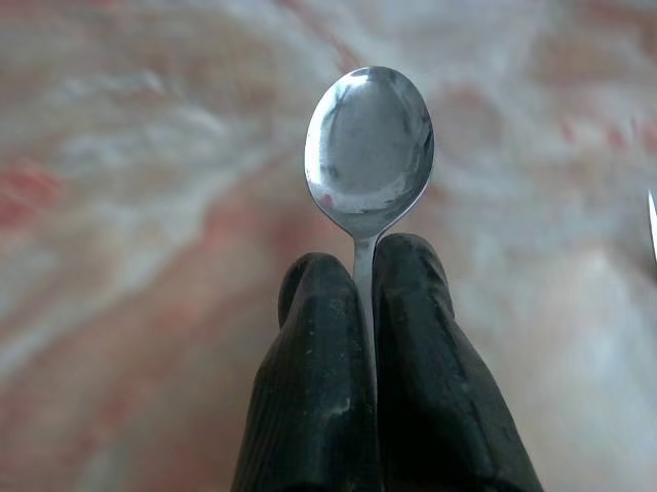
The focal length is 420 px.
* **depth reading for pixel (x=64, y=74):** 9.6 inches
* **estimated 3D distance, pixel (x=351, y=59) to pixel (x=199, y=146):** 4.7 inches
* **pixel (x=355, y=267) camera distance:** 4.4 inches
